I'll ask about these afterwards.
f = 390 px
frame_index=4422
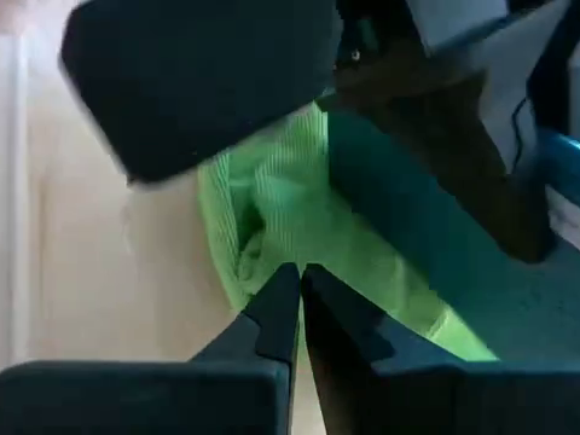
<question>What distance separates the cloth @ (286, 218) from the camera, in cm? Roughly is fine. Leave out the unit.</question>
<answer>20</answer>
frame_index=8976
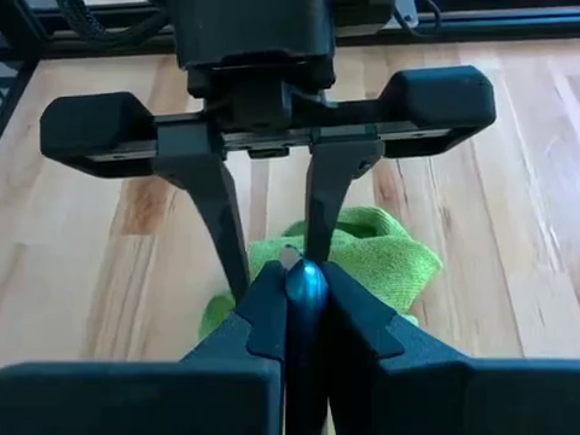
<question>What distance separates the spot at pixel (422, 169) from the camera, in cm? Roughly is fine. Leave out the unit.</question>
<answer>36</answer>
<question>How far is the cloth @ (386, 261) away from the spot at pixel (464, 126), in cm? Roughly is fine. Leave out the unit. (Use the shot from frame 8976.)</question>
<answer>13</answer>
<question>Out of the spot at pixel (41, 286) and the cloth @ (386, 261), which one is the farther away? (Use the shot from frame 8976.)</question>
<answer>spot at pixel (41, 286)</answer>
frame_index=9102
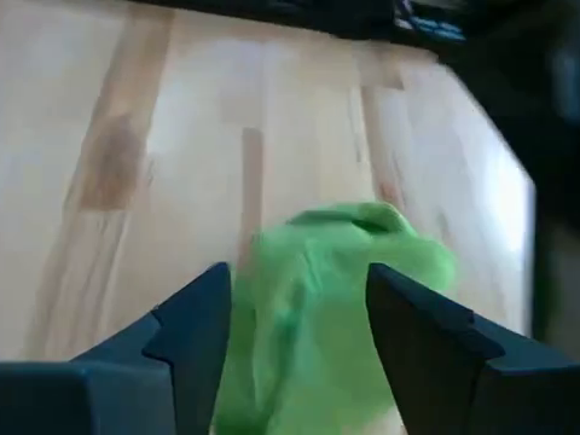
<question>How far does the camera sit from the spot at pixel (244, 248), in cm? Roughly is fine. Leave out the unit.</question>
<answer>28</answer>
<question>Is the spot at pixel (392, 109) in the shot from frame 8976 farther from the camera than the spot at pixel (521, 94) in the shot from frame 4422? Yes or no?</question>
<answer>yes</answer>
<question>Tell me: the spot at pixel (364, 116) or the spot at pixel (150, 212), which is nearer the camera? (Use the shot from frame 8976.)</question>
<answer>spot at pixel (364, 116)</answer>
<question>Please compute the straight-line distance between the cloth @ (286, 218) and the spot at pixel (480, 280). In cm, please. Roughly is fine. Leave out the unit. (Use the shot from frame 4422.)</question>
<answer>9</answer>
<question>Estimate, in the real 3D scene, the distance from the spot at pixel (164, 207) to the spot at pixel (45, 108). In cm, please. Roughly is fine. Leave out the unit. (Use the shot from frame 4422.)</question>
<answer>8</answer>
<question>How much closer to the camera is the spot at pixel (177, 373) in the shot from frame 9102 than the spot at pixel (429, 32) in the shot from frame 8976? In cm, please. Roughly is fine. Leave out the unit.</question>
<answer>37</answer>
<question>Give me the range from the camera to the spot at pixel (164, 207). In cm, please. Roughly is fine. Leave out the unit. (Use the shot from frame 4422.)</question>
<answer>20</answer>
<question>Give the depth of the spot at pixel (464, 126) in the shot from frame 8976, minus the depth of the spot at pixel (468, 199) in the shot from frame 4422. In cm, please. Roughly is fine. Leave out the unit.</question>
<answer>4</answer>
